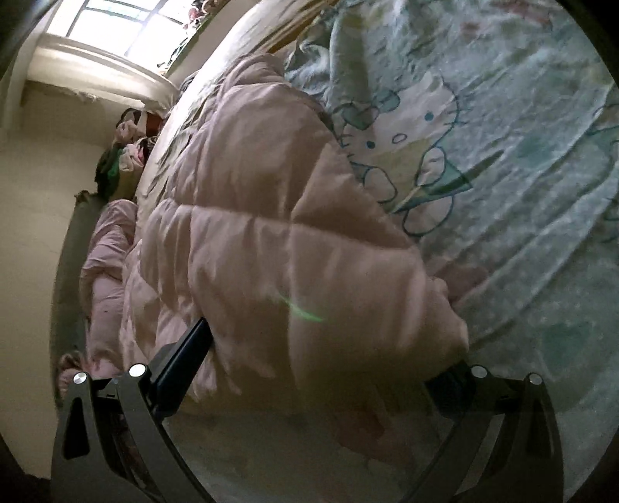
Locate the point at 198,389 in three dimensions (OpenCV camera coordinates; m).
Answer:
(-0.058, 0.072, 0.102)

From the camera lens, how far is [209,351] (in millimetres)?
97

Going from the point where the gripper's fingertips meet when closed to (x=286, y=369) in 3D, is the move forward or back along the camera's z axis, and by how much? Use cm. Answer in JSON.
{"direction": "back", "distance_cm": 5.7}

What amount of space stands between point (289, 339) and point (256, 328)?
14 mm

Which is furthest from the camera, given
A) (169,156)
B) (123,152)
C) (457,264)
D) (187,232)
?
(123,152)

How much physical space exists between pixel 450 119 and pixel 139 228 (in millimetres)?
1145

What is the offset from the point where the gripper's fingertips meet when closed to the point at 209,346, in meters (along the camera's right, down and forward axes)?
(-0.045, 0.005, -0.034)

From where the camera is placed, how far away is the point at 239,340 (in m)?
0.08

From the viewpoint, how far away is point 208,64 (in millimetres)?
795

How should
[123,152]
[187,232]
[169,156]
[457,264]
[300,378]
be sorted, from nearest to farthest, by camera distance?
[300,378]
[457,264]
[187,232]
[169,156]
[123,152]

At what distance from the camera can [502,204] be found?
8.1 centimetres

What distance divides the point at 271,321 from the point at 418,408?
89 millimetres

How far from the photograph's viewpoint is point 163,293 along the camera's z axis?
0.15 m

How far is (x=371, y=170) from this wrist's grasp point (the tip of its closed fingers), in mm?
94

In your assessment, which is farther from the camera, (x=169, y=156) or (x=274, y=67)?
(x=169, y=156)

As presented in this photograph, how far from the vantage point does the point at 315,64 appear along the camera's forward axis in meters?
0.18

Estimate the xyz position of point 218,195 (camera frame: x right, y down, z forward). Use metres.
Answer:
(-0.035, -0.023, 0.086)

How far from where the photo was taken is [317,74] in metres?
0.18

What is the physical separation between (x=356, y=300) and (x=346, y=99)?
157mm

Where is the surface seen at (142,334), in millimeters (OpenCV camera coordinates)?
(-153, 74, 172)

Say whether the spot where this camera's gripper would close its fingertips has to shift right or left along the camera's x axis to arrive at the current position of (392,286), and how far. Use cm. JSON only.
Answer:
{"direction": "right", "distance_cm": 1.9}

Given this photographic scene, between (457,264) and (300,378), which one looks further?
(457,264)

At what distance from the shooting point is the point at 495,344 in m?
0.07

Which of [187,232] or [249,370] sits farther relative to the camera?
[187,232]

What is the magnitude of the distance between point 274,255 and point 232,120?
6.1cm

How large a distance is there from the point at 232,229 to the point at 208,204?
0.03 m

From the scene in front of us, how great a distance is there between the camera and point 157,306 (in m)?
0.16
